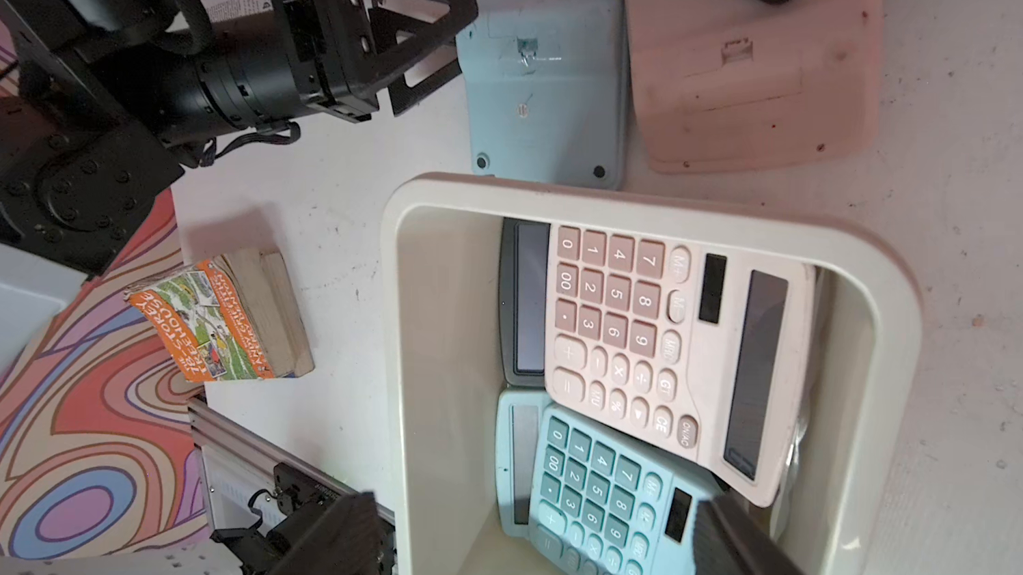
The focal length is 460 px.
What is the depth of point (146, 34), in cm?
23.3
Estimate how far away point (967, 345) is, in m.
0.247
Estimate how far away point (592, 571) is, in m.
0.310
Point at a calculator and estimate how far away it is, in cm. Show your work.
Position in the image: (678, 326)
Endpoints: (545, 342), (803, 386)
Apparent span = sqrt((803 - 545)^2 + (386 - 342)^2) = 262 px
Real span: about 14.4 cm
Distance from the camera = focal length * real span / apparent span = 460 * 14.4 / 262 = 25.3 cm
